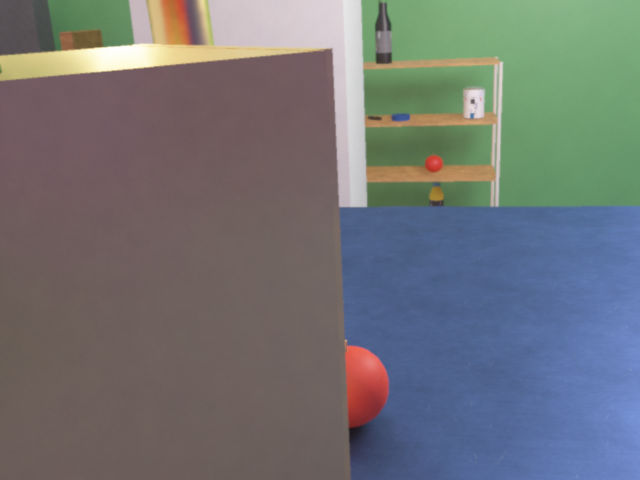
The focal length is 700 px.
What's the distance from my viewpoint to the spot at pixel column 243, row 465? In centimeters, please.
44.3

Along the optical axis, what's the offset from the spot at pixel column 330, row 67 to the spot at pixel column 167, row 35? In centimeters, please.
25.5

Does the spot at pixel column 303, row 328 sit beyond the 20 centimeters mark from the camera? (Y/N)
Y.

Of the spot at pixel column 227, row 32 and the spot at pixel column 313, row 436, which lies nearer to the camera?
spot at pixel column 313, row 436

Determine whether the spot at pixel column 351, row 322 is positioned at a distance of less than 50 centimeters from the camera. (Y/N)
N.

